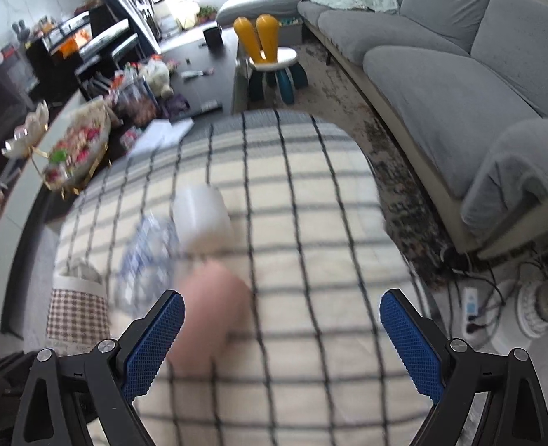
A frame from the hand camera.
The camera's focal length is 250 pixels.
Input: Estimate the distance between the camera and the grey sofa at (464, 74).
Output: 594 mm
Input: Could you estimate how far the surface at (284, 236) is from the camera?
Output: 316 mm
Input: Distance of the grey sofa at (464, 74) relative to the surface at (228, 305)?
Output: 1005 mm
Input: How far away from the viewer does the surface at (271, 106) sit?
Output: 1324 mm
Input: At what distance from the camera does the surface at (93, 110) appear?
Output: 625 mm
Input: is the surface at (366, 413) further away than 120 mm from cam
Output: Yep
